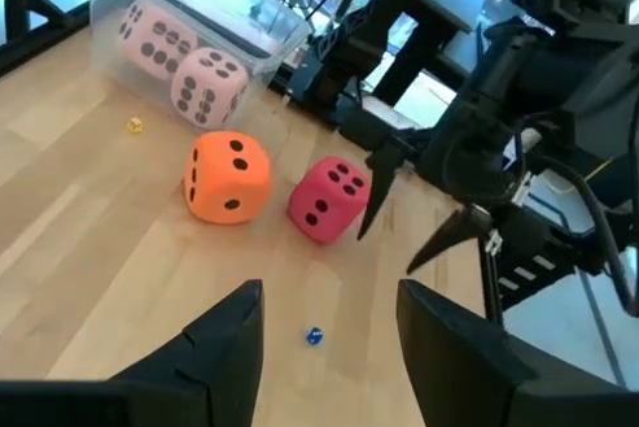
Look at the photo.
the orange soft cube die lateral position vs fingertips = Left by 7.5 centimeters
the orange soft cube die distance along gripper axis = 33.4 centimeters
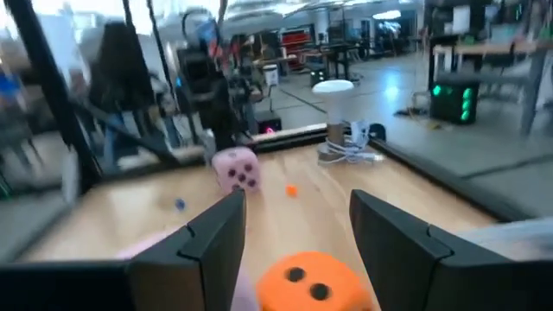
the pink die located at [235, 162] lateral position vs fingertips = Left by 8.7 centimeters
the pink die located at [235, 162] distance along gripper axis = 39.8 centimeters
